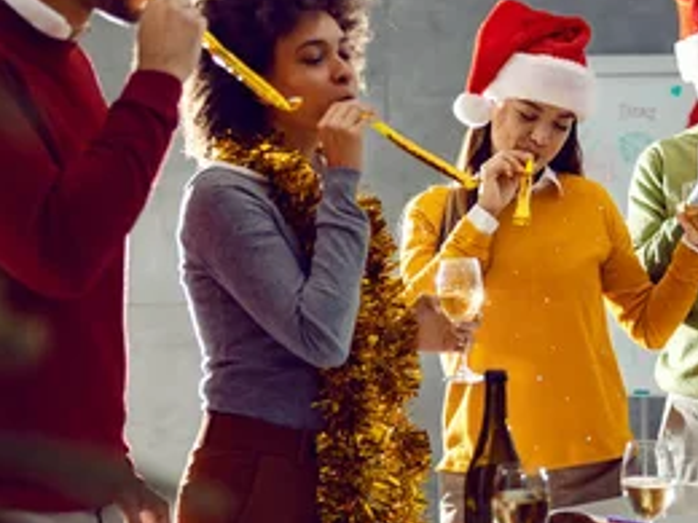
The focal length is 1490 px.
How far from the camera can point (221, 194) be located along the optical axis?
7.25 ft

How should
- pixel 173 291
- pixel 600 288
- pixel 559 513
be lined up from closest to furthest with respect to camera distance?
pixel 559 513 → pixel 600 288 → pixel 173 291

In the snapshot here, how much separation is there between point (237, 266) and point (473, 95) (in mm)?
1134

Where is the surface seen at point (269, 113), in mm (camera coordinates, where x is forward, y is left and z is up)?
(2408, 128, 239)

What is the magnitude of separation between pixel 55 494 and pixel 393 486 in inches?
79.6

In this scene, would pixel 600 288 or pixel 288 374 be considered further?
pixel 600 288

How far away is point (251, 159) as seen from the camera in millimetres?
2314

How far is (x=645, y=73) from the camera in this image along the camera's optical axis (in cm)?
481

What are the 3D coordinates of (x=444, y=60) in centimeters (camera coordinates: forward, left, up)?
(480, -31, 65)

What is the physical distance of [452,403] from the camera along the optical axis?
9.48 feet

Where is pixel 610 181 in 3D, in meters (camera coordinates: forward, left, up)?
(4.82, -0.85, 0.26)

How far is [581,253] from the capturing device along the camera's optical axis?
2.85m

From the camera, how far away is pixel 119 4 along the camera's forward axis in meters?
1.83

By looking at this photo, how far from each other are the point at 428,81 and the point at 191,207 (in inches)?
104

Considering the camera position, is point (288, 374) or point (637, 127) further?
point (637, 127)

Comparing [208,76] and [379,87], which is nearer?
[208,76]

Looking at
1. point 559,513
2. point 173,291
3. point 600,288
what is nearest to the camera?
point 559,513

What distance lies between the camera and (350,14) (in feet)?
8.09

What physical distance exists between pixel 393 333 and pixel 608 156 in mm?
2546

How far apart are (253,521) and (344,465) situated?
16 centimetres

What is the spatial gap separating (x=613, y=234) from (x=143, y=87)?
1448mm

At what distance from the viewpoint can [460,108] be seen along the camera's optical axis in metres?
3.16

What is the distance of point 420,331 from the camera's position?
251cm
